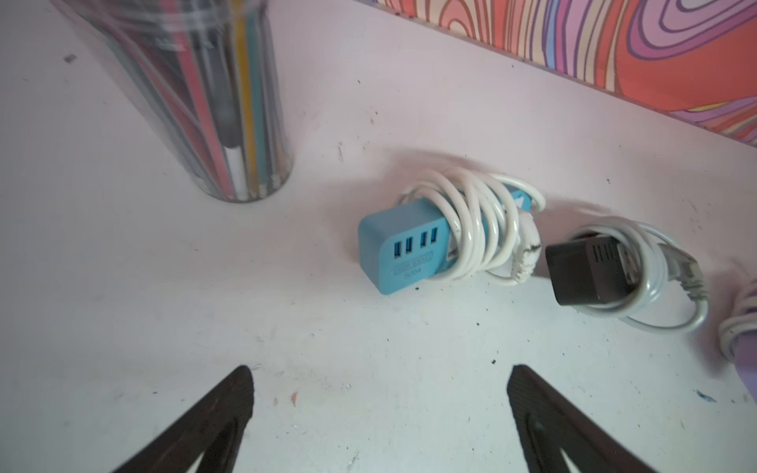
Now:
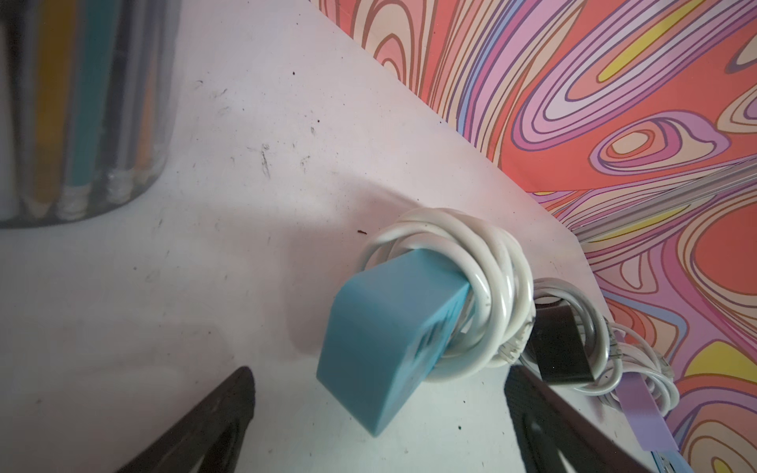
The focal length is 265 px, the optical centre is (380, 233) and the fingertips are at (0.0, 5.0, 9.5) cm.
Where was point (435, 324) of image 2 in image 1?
[409, 239]
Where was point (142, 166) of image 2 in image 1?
[282, 170]
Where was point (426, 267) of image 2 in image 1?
[418, 208]
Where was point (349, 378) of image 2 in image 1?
[367, 266]
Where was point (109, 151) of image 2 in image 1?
[269, 169]
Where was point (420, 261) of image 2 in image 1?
[415, 203]
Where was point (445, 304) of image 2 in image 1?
[417, 228]
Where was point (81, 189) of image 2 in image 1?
[264, 185]
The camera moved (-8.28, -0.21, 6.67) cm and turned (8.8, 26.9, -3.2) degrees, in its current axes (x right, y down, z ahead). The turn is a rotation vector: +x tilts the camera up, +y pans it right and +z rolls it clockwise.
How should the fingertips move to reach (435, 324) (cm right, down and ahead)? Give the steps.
Match in image 1: (409, 239)
Lens distortion: small
With the camera's turn undone = (409, 239) rotated by (-8.8, -26.9, 3.2) degrees = (278, 281)
Shift in x = 278 - 435 = -157 px
Pixels from centre = 278 - 380 = -102 px
Depth = (focal length * move right - pixels from centre * move ahead) / shift = (265 * (-8.28) - (-102) * 6.67) / (-157) = (-2194.2 - (-680.34)) / (-157) = -1513.86 / (-157) = 9.6 cm
Right of the camera: about 2.0 cm
Down from the camera: about 3.1 cm
From the fingertips = (right, down, depth) - fingertips = (2.0, 3.1, 9.6) - (0.0, 5.0, 9.5) = (2.0, -1.9, 0.1) cm
Between the fingers? maybe
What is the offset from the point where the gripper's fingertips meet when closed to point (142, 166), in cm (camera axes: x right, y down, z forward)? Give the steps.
Match in image 1: (282, 170)
Lens distortion: small
With the camera's turn undone = (282, 170) rotated by (-8.8, -26.9, 3.2) degrees = (106, 186)
Shift in x = 106 - 142 = -36 px
Pixels from centre = 106 - 380 = -274 px
Depth = (focal length * move right - pixels from centre * move ahead) / shift = (265 * (-8.28) - (-274) * 6.67) / (-36) = (-2194.2 - (-1827.58)) / (-36) = -366.62 / (-36) = 10.2 cm
Right of the camera: about -9.2 cm
Down from the camera: about -2.3 cm
From the fingertips = (right, down, depth) - fingertips = (-9.2, -2.3, 10.2) - (0.0, 5.0, 9.5) = (-9.2, -7.3, 0.7) cm
Between the fingers? no
